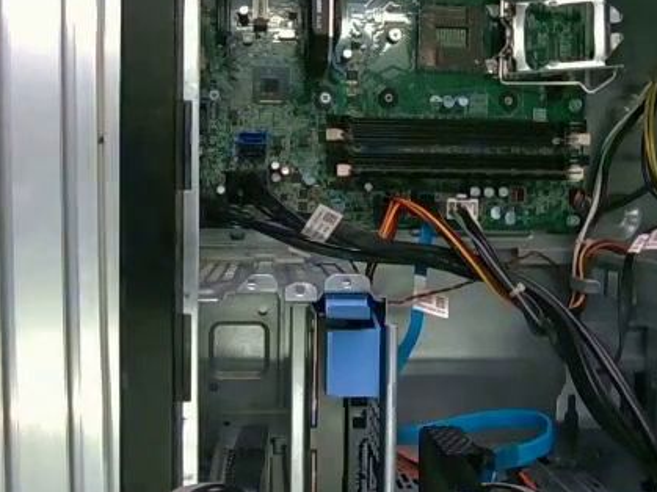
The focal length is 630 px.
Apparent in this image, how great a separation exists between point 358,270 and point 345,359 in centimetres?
11.0

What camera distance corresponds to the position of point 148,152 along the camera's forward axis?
21.2cm

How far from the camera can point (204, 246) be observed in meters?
0.381

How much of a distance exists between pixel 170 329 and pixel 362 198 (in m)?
0.187

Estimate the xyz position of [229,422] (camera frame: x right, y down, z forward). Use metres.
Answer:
(-0.062, 0.110, 0.394)

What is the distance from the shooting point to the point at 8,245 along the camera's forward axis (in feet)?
1.236

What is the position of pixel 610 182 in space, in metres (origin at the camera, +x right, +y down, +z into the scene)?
(0.182, -0.041, 0.404)

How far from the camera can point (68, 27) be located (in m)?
0.371

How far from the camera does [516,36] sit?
374 millimetres

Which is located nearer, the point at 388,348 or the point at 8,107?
the point at 388,348

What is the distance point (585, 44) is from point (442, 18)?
3.61 inches

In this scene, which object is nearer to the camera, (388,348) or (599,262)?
(388,348)

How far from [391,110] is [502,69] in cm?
7.3

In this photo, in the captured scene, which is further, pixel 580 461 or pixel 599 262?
pixel 580 461

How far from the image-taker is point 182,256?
22.2cm

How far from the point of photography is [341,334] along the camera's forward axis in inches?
9.46

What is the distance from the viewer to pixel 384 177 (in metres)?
0.376

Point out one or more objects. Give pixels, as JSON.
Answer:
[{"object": "blue cable", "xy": [527, 420]}]
